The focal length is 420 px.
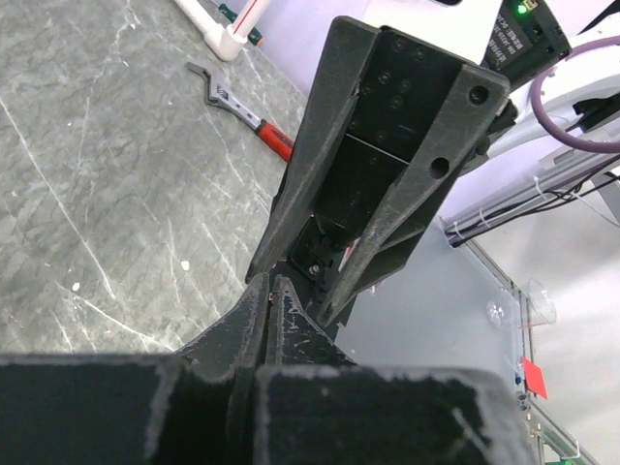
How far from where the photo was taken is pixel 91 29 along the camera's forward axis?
481 mm

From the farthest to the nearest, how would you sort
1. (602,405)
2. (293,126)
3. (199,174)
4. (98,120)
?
(602,405) → (293,126) → (199,174) → (98,120)

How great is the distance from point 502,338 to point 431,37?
0.747 metres

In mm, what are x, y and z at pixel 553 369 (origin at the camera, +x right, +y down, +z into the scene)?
(723, 407, 1263)

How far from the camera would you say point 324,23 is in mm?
702

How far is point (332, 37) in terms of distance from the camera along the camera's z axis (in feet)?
0.597

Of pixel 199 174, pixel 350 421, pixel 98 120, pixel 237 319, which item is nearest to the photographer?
pixel 350 421

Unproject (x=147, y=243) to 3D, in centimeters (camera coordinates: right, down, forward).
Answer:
(-16.0, 1.1, 40.4)

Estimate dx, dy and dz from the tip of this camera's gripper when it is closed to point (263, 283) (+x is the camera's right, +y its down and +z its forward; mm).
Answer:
(-2, -3, -19)

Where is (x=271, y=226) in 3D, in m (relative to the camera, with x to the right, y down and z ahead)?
(-0.016, -0.003, 0.173)

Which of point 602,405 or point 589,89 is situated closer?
point 589,89

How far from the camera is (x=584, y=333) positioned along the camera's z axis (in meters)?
1.159

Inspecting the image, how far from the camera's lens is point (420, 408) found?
32 millimetres

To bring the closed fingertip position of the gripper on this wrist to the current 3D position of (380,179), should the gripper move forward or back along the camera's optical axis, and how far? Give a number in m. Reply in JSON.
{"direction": "forward", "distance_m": 0.056}

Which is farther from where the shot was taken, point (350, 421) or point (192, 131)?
point (192, 131)

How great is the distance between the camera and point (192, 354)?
0.078 meters

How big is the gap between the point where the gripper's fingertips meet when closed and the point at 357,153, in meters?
0.088

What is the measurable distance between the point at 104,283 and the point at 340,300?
10.67 inches

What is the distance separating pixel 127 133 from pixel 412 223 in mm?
371

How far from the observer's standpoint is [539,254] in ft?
3.422

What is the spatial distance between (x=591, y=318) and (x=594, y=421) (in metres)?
0.477

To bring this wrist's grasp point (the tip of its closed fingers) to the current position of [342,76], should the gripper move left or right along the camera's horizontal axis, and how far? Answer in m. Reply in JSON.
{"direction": "right", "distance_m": 0.027}

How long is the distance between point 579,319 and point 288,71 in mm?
993

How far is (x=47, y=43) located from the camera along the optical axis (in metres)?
0.432

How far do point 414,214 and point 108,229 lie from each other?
307 mm

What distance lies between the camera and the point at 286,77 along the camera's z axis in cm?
72.1

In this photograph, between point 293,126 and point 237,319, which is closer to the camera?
point 237,319
